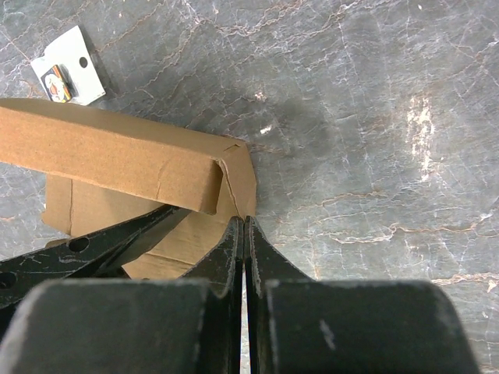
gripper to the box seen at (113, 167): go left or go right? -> Relative to my fingers, the box seen at (113, 167) is on my left.
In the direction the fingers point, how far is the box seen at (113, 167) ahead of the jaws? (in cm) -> The box seen at (113, 167) lies ahead of the gripper tips, along the gripper axis, by 1.1 cm.
